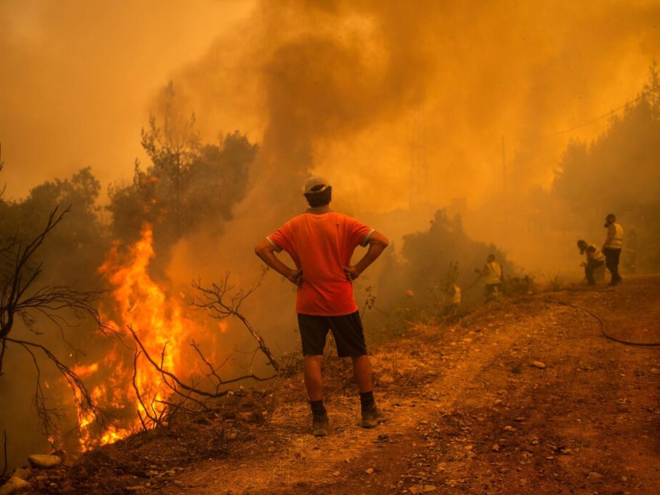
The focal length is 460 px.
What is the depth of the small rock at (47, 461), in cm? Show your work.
Endpoints: (28, 461), (62, 461)
True size ≈ 26.0 cm
Size in pixels = 62 − 28 = 34 px
Distance from the camera = focal length × true size ÷ size in pixels = 460 × 26.0 ÷ 34 = 351.8 cm
